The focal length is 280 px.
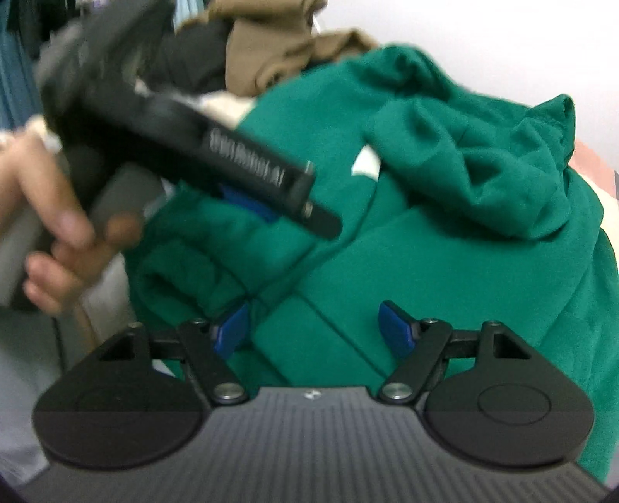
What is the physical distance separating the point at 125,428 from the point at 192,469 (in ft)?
0.055

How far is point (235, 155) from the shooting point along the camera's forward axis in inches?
3.63

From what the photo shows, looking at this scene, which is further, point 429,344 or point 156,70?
point 156,70

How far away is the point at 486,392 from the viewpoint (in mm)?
48

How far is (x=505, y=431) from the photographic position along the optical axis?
0.118 feet

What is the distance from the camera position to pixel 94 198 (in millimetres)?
103

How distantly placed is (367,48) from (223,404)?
674 millimetres

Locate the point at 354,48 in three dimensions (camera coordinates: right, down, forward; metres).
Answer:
(0.099, -0.439, 0.532)

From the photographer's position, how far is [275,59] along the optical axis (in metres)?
0.502

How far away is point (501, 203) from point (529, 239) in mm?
65

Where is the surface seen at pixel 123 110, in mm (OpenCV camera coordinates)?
(-63, -44, 73)

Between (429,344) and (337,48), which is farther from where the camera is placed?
(337,48)

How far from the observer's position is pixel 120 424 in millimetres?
38

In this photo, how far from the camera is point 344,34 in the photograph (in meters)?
0.516

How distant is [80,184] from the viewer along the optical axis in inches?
3.73

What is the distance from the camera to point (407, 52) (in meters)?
0.349

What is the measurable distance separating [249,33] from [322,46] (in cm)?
16.5

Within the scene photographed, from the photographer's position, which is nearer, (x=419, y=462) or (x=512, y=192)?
(x=419, y=462)

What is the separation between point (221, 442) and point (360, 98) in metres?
0.398

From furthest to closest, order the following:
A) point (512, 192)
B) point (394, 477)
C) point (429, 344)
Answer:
point (512, 192)
point (429, 344)
point (394, 477)

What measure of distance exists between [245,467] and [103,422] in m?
0.031

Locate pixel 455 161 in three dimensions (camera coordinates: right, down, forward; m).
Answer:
(0.120, -0.066, 0.207)

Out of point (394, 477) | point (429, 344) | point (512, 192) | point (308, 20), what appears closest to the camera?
point (394, 477)
